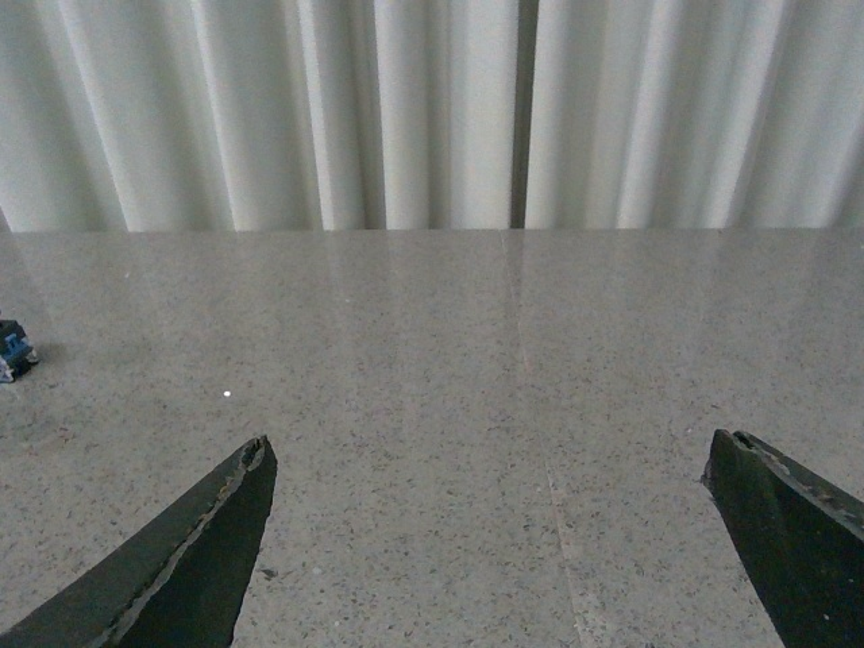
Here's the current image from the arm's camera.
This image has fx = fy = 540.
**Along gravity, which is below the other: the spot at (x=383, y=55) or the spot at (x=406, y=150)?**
The spot at (x=406, y=150) is lower.

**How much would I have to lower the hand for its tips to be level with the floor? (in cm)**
The drop is 16.1 cm.

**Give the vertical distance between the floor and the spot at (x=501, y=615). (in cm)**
It's 0.0 cm up.

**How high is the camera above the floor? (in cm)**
It's 23.1 cm up.

